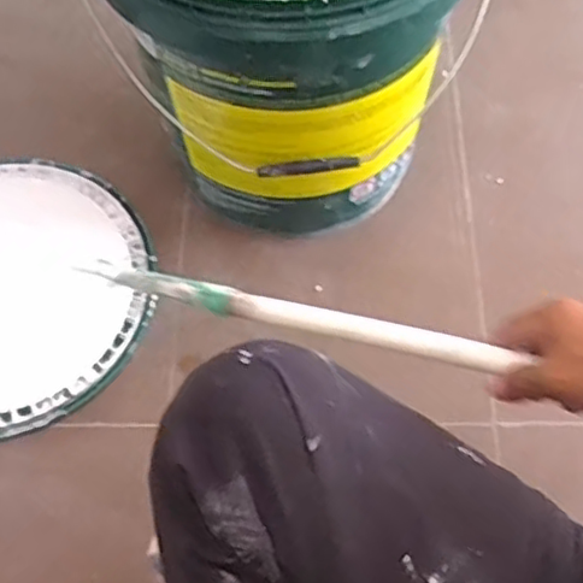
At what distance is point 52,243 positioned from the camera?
785 mm

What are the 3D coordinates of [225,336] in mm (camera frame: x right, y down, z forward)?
(-65, 45, 749)

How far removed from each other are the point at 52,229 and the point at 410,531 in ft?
1.72

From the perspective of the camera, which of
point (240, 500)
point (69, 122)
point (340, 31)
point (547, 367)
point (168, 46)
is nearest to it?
point (240, 500)

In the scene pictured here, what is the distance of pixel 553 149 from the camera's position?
85.4 centimetres

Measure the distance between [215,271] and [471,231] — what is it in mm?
279

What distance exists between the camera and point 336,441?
0.43 m

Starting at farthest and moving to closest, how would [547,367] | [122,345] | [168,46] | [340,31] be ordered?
[122,345]
[168,46]
[340,31]
[547,367]

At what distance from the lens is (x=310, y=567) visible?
0.42 meters

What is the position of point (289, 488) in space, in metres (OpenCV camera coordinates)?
(-0.001, 0.113, 0.425)

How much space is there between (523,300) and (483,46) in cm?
33.1

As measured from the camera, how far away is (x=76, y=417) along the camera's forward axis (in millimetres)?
712

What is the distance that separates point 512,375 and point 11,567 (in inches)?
17.75

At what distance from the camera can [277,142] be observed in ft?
2.11

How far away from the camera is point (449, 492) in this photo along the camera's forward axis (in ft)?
1.46

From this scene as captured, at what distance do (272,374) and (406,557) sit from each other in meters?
0.13

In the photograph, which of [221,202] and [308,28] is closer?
[308,28]

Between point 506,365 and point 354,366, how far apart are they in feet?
0.75

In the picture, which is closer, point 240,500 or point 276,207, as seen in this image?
point 240,500

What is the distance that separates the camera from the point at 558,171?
2.772 feet

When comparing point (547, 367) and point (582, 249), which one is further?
point (582, 249)

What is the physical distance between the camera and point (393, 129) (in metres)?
0.68

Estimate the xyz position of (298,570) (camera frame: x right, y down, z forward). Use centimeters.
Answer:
(0.4, 15.9, 42.3)
